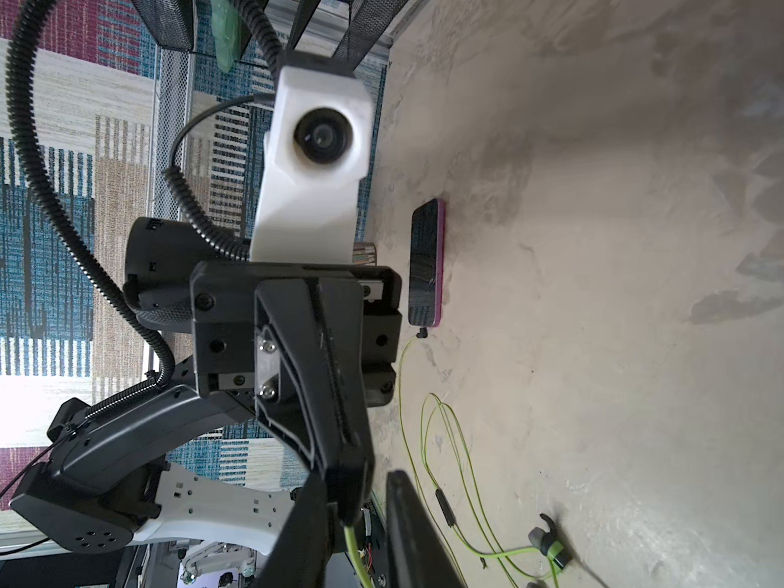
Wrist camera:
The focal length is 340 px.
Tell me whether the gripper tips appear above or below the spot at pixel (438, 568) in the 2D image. above
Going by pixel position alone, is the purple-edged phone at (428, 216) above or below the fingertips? above
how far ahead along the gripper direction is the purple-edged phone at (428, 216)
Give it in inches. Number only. 14.7
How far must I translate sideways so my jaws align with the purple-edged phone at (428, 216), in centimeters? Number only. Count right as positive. 8.8
